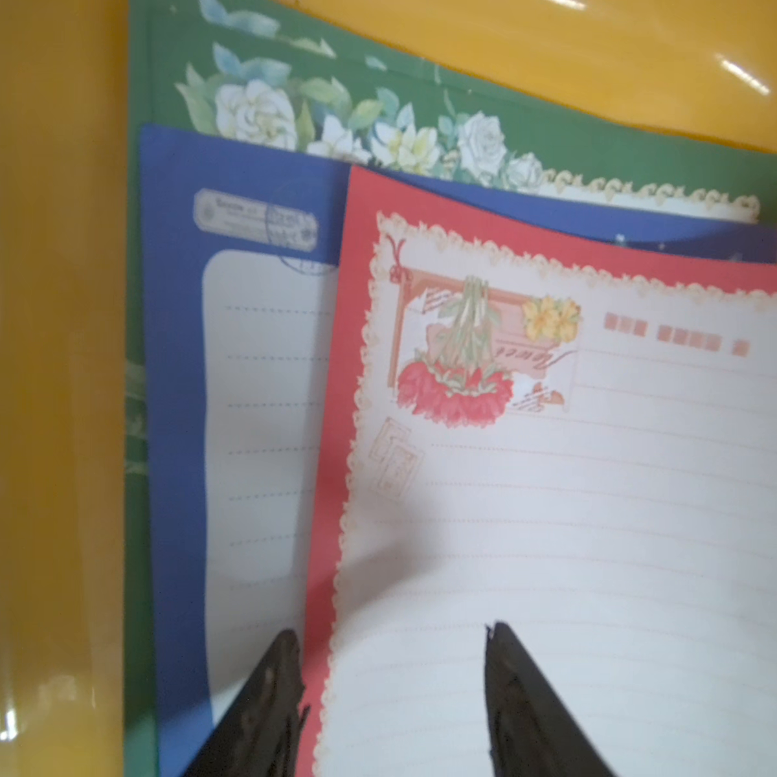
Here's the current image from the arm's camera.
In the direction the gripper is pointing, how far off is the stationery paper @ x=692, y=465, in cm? About 3.0 centimetres
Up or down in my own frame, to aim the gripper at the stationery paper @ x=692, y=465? Up
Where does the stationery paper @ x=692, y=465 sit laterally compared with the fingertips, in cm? Right by 7.7 centimetres
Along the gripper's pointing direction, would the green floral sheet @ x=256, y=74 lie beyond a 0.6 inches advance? Yep
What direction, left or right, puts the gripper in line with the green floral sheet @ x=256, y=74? Left
